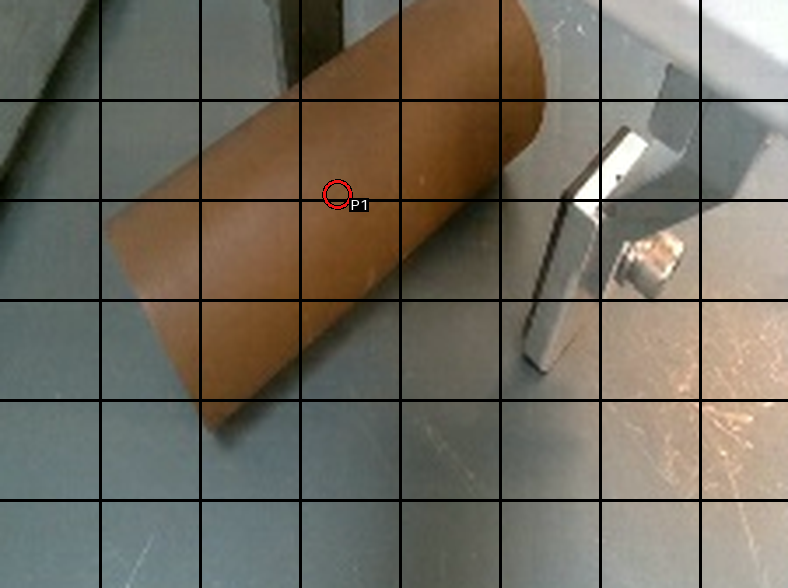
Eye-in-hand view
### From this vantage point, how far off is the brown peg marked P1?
roughly 11.3 centimetres

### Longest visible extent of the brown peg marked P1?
roughly 9.9 centimetres

